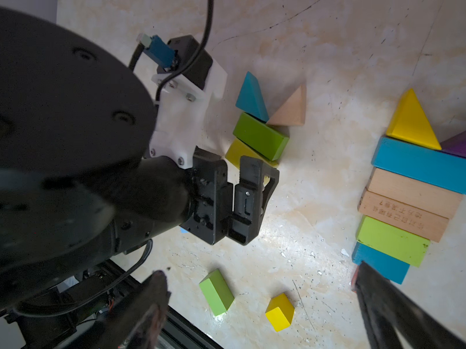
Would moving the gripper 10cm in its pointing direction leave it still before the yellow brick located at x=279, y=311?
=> No.
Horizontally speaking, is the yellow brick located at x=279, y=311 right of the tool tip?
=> Yes.
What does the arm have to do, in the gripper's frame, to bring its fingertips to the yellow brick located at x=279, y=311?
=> Right by 2.1cm, down by 17.8cm and forward by 8.5cm.
